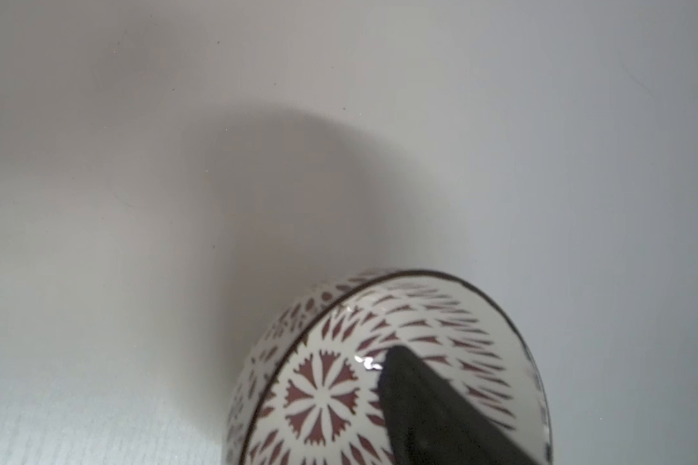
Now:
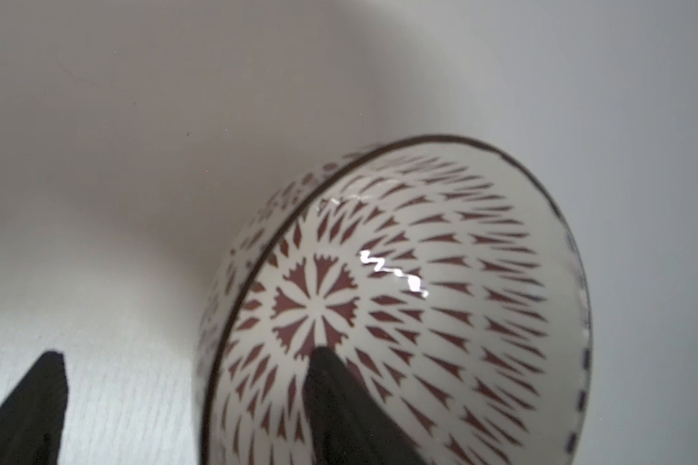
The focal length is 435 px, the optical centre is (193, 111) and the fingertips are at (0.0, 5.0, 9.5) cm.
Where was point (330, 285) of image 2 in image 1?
[334, 377]
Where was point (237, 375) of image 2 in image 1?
[256, 458]
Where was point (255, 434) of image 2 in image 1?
out of view
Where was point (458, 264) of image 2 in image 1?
[441, 362]
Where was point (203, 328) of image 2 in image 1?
[230, 424]
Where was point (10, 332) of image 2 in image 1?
[68, 417]
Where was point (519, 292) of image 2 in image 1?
[491, 390]
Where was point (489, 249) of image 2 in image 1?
[465, 352]
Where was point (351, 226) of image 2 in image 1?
[350, 326]
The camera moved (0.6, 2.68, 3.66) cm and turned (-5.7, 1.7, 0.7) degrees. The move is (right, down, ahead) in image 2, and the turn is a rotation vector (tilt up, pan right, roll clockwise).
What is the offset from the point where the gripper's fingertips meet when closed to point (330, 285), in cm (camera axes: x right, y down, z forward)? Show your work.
In image 1: (334, 377)
Lens distortion: small, but non-square pixels can throw off triangulation
Estimated depth ≈ 14.3 cm
Right of the camera ≈ 4.5 cm
Down from the camera ≈ 5.3 cm
From the fingertips = (right, down, depth) - fingertips = (4.5, 5.3, 14.3) - (0.0, 5.0, 9.5) = (4.5, 0.3, 4.8) cm
Would closing now pinch that exact spot? no
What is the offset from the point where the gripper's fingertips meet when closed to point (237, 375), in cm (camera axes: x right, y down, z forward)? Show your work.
In image 1: (256, 458)
Lens distortion: small, but non-square pixels can throw off triangulation
Estimated depth ≈ 13.2 cm
Right of the camera ≈ 1.3 cm
Down from the camera ≈ 7.5 cm
From the fingertips = (right, down, depth) - fingertips = (1.3, 7.5, 13.2) - (0.0, 5.0, 9.5) = (1.3, 2.5, 3.7) cm
Would closing now pinch that exact spot? no
